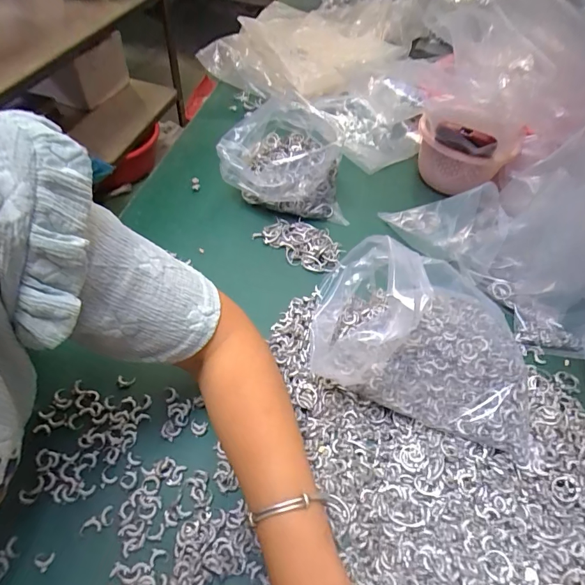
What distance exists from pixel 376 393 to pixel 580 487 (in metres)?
0.20

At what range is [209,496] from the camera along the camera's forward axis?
0.34 meters

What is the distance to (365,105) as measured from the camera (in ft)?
2.26

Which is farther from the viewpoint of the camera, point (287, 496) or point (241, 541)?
point (241, 541)

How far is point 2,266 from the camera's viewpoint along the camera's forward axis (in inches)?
8.07

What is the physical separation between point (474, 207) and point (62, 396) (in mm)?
531

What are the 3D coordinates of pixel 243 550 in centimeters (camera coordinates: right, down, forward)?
(-3.8, 20.3, 31.8)

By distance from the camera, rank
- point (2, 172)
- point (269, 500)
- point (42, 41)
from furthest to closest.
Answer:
1. point (42, 41)
2. point (269, 500)
3. point (2, 172)

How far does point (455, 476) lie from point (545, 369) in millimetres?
186

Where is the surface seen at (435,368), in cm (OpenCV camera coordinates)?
(13.5, 7.2, 38.3)

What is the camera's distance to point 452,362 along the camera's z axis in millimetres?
384

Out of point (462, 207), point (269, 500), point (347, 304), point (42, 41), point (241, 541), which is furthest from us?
point (42, 41)

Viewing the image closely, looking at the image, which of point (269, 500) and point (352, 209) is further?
point (352, 209)

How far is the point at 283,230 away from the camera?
542 millimetres

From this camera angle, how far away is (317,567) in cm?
26.8

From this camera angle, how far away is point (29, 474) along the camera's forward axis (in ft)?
1.11

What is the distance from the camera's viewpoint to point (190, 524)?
0.33 metres

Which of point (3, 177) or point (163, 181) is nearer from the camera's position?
point (3, 177)

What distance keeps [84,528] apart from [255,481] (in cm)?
14.9

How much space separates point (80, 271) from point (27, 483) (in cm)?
22.4

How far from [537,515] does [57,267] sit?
0.42 metres

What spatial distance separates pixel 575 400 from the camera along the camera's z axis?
43.1cm

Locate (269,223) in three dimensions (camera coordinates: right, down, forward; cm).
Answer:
(-3.1, -9.4, 55.6)
